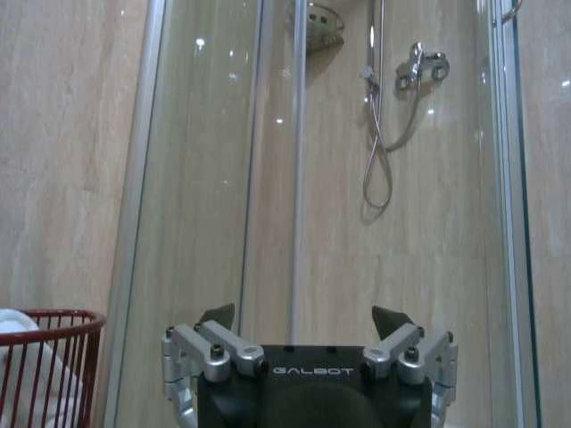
Prompt: When you look at this picture and think about how far things are from the camera, which would you say is nearer, point <435, 249> or point <222, 286>?
Response: Point <222, 286>.

Prompt: For point <96, 131> and point <32, 162>, which is farther from the camera?
Response: Point <96, 131>.

Prompt: camera to point <274, 20> distance pls
Answer in millimetres.
Response: 683mm.

Prompt: Tell which is farther away: point <296, 71> or point <466, 301>.
Response: Point <466, 301>.

Prompt: Say how far point <96, 131> is from point <466, 301>. Answer in millimetres.
Response: 1239mm.

